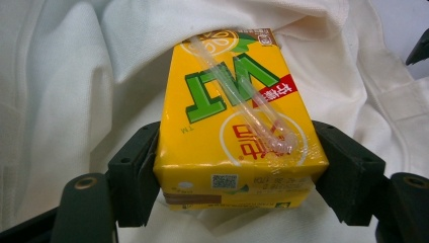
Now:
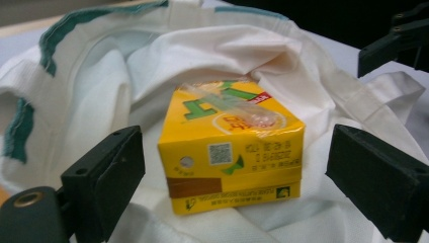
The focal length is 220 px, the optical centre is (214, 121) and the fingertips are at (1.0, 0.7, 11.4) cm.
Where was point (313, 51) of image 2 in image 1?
[359, 13]
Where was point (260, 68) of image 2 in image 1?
[284, 30]
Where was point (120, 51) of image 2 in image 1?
[91, 3]
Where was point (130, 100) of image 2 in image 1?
[111, 85]
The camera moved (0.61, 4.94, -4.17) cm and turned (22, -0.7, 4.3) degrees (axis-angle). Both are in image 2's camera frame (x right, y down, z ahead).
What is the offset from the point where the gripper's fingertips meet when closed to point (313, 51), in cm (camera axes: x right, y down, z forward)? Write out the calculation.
In image 1: (359, 13)
Lens distortion: small
With the camera's turn undone = (359, 13) rotated by (-22, 0.7, -4.3) degrees = (342, 95)
Shift in y = 95 - 51 = 44 px
Pixels from centre = 95 - 121 = -26 px
Depth = (focal length * move down - pixels from centre * move ahead) / shift = (220 * 4.94 - (-26) * (-4.17)) / 44 = (1086.8 - 108.42) / 44 = 978.38 / 44 = 22.2 cm
Right of the camera = (x - centre x) * depth / focal length = (313 - 214) * 22.2 / 220 = 10.0 cm
Down from the camera = (y - centre y) * depth / focal length = (51 - 121) * 22.2 / 220 = -7.1 cm
Offset = (right, down, depth) - fingertips = (10.0, -7.1, 22.2) - (1.0, 0.7, 11.4) = (9.0, -7.8, 10.8) cm
Between the fingers? no
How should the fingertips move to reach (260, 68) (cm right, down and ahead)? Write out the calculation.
In image 1: (284, 30)
Lens distortion: small
With the camera's turn undone = (284, 30) rotated by (-22, 0.7, -4.3) degrees = (278, 114)
Shift in y = 114 - 68 = 46 px
Pixels from centre = 114 - 121 = -7 px
Depth = (focal length * move down - pixels from centre * move ahead) / shift = (220 * 4.94 - (-7) * (-4.17)) / 46 = (1086.8 - 29.19) / 46 = 1057.61 / 46 = 23.0 cm
Right of the camera = (x - centre x) * depth / focal length = (260 - 214) * 23.0 / 220 = 4.8 cm
Down from the camera = (y - centre y) * depth / focal length = (68 - 121) * 23.0 / 220 = -5.5 cm
Offset = (right, down, depth) - fingertips = (4.8, -5.5, 23.0) - (1.0, 0.7, 11.4) = (3.8, -6.2, 11.6) cm
Between the fingers? no
